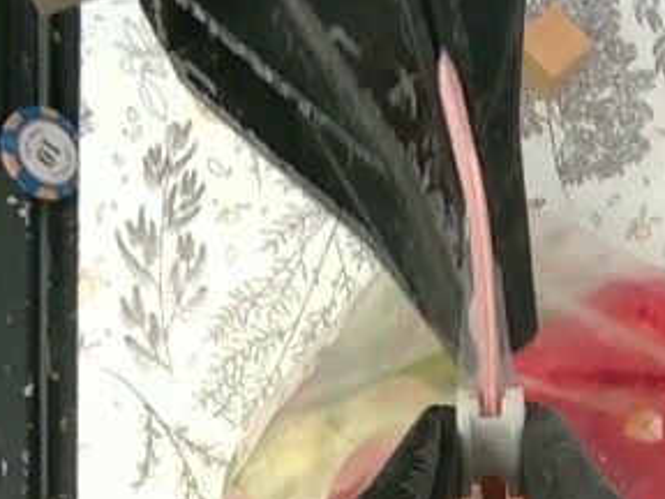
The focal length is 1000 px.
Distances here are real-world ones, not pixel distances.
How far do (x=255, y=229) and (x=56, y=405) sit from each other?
4.18 inches

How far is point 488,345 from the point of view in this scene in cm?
14.0

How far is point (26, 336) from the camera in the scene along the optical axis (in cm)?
42.5

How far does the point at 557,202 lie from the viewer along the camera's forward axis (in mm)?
436

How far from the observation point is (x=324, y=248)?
434mm

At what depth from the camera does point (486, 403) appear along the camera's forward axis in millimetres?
133

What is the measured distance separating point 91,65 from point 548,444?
1.229ft

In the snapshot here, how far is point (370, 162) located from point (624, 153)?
31.2 cm

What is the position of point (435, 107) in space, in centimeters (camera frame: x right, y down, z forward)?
(1.5, -2.0, 14.2)

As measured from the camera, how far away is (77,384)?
421 mm

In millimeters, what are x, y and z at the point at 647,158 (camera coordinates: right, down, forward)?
(144, -42, 441)

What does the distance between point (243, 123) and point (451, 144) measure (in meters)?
0.049

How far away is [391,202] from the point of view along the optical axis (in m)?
0.161

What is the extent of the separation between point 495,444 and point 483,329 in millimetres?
19

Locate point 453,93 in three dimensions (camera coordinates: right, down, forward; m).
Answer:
(0.017, -0.022, 0.140)

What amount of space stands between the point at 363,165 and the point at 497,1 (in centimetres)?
3.5

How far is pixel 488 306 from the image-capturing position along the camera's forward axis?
14.4 cm

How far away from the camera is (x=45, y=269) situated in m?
0.434
